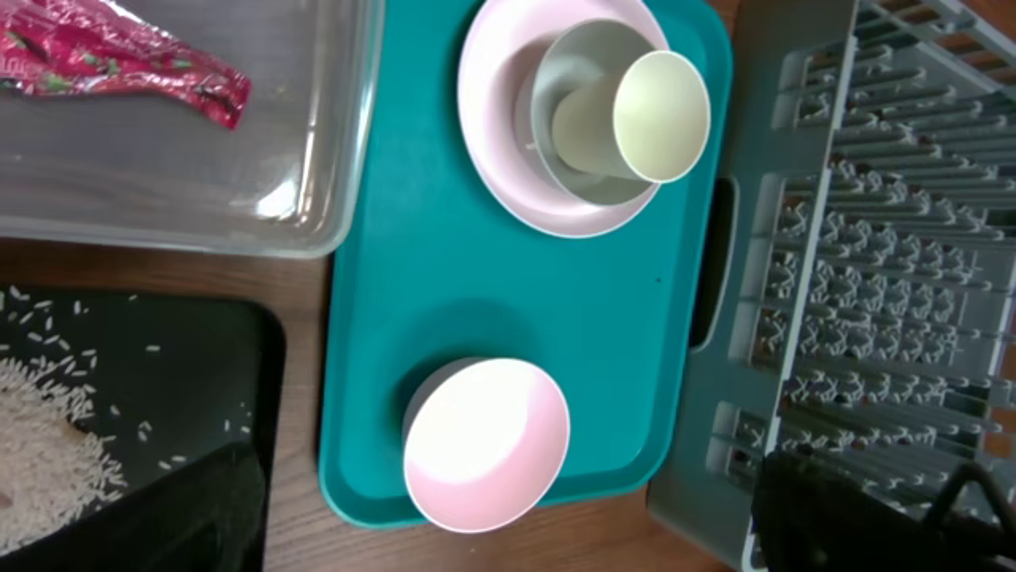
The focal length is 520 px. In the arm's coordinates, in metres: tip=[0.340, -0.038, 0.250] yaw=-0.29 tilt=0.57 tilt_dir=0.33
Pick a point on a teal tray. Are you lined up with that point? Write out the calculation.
Teal tray: pixel (456, 286)
Where the gripper would land: (318, 288)
Error right in the image ≈ 0.092 m
Error up in the image ≈ -0.003 m
Image right, in the arm's axes = (cos(yaw), sin(yaw)) = (cos(-0.29), sin(-0.29)) = (0.958, -0.286)
Image up, in the arm's axes = (-sin(yaw), cos(yaw)) = (0.286, 0.958)
Move = error right × image right + error up × image up = 0.092 × (0.958, -0.286) + (-0.003) × (0.286, 0.958) = (0.087, -0.029) m
New position = tip + move = (0.340, -0.038) + (0.087, -0.029) = (0.427, -0.067) m
Length of the move = √(0.087² + (-0.029)²) = 0.092 m
Lined up (within 0.02 m)? 0.092 ≥ 0.02, so no
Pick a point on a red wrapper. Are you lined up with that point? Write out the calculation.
Red wrapper: pixel (80, 48)
Where the gripper would land: (318, 288)
Error right in the image ≈ -0.102 m
Error up in the image ≈ 0.119 m
Image right, in the arm's axes = (cos(yaw), sin(yaw)) = (cos(-0.29), sin(-0.29)) = (0.958, -0.286)
Image up, in the arm's axes = (-sin(yaw), cos(yaw)) = (0.286, 0.958)
Move = error right × image right + error up × image up = -0.102 × (0.958, -0.286) + 0.119 × (0.286, 0.958) = (-0.064, 0.143) m
New position = tip + move = (0.340, -0.038) + (-0.064, 0.143) = (0.276, 0.105) m
Length of the move = √((-0.064)² + 0.143²) = 0.157 m
Lined up (within 0.02 m)? 0.157 ≥ 0.02, so no
